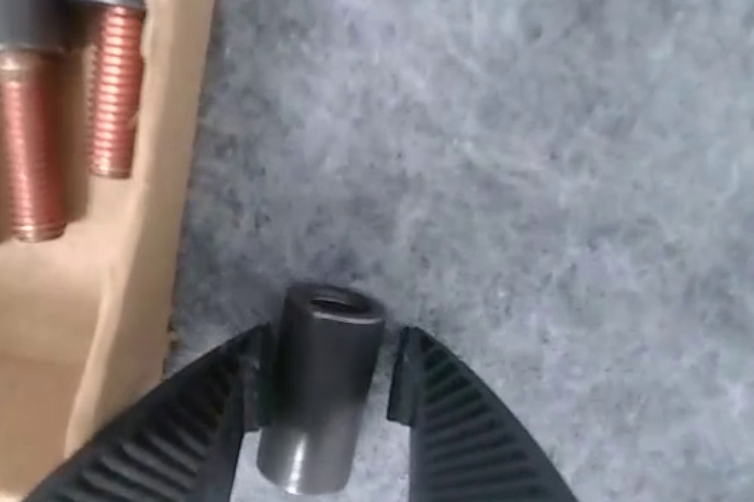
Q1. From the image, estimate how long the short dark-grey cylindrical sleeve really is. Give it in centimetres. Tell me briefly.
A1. 3.9cm, roughly.

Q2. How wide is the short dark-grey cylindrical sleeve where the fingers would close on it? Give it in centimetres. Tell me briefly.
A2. The short dark-grey cylindrical sleeve: about 1.7cm.

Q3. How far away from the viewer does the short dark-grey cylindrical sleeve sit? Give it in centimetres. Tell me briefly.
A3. 11.5cm from the camera.

